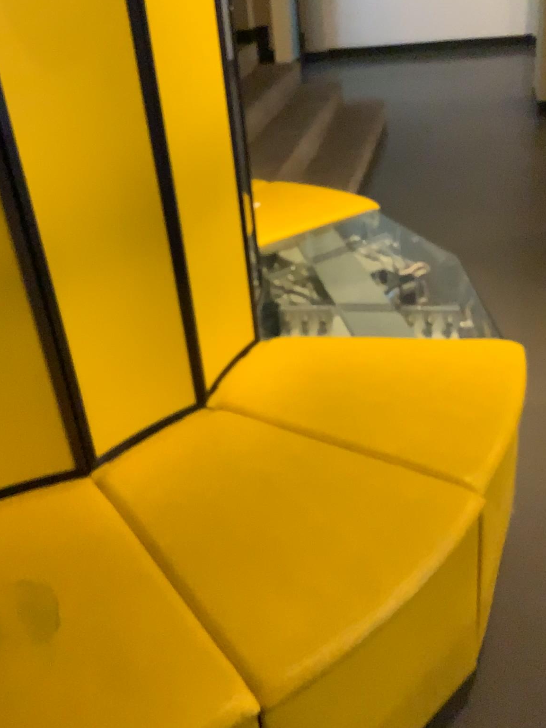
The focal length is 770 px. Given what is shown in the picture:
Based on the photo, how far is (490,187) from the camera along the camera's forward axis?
402cm

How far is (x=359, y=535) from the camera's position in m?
1.20

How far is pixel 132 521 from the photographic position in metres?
1.27

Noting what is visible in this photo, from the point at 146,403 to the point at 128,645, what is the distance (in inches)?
20.7

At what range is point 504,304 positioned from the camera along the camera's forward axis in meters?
2.87

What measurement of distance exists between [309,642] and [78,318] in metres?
0.65

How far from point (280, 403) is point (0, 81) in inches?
30.8

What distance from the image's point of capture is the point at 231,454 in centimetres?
142

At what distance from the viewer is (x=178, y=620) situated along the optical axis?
3.59 feet

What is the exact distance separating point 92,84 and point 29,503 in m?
0.72

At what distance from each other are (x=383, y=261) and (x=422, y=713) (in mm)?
1275

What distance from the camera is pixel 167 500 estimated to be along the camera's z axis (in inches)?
51.9

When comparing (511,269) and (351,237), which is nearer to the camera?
(351,237)

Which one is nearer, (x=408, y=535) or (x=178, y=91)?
(x=408, y=535)

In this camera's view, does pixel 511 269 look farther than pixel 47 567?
Yes

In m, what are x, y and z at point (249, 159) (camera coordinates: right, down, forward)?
(-0.12, -1.02, 3.77)

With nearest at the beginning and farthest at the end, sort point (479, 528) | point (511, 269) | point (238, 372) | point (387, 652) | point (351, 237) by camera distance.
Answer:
point (387, 652)
point (479, 528)
point (238, 372)
point (351, 237)
point (511, 269)

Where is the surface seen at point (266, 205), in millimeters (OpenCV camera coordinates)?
(-21, -537, 2575)

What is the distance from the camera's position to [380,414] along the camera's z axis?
1.47 m

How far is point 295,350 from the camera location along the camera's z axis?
1707mm

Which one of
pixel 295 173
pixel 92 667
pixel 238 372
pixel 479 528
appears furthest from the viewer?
pixel 295 173

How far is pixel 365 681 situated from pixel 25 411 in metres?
0.71

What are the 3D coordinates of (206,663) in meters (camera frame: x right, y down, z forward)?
(-0.09, 0.39, 1.02)
